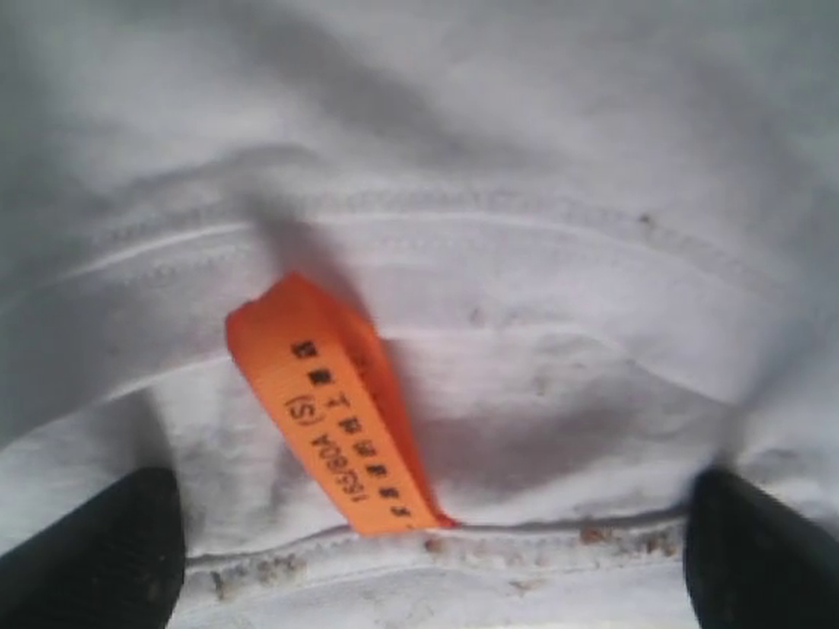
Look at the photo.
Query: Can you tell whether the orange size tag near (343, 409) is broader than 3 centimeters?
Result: no
